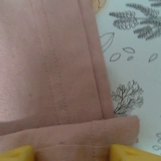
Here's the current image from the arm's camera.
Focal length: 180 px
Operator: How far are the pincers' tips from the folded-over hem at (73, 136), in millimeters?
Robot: 9
